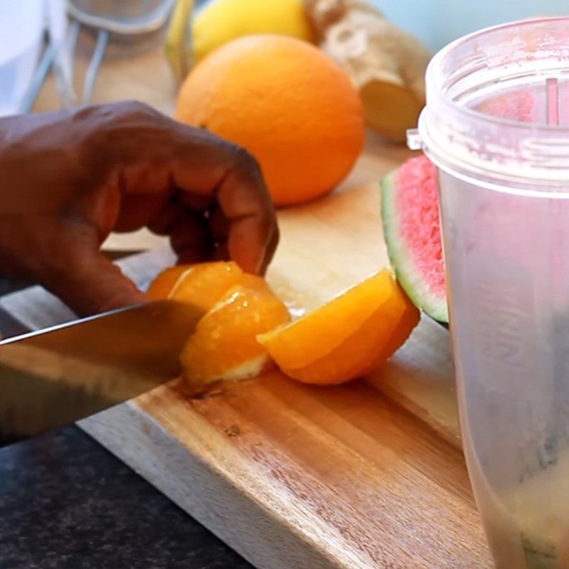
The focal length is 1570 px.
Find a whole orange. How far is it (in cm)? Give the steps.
Pixel: (279, 112)
Endpoints: (204, 59), (352, 163)
Apparent span = √((352 − 204)² + (163 − 59)²) = 181 px
Real span ≈ 8.2 cm
Distance from the camera = focal length × real span ÷ apparent span = 1570 × 8.2 ÷ 181 = 71.1 cm
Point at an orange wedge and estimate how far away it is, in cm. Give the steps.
Pixel: (346, 333)
Endpoints: (277, 365), (411, 304)
Apparent span = √((411 − 277)² + (365 − 304)²) = 147 px
Real span ≈ 5.4 cm
Distance from the camera = focal length × real span ÷ apparent span = 1570 × 5.4 ÷ 147 = 57.7 cm
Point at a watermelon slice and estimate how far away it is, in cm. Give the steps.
Pixel: (415, 234)
Endpoints: (405, 163), (431, 316)
Apparent span = √((431 − 405)² + (316 − 163)²) = 155 px
Real span ≈ 5.9 cm
Distance from the camera = focal length × real span ÷ apparent span = 1570 × 5.9 ÷ 155 = 59.8 cm
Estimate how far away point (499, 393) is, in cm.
46.7
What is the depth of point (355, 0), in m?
0.812
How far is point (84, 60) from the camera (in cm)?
94.8
